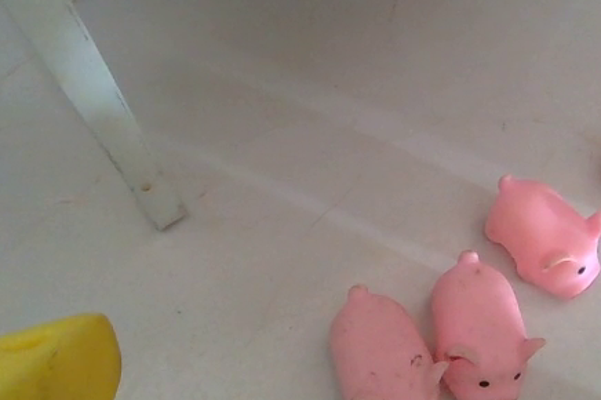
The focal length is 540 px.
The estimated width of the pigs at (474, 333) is 1.3 in.
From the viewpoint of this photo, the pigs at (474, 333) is 6.8 in away.
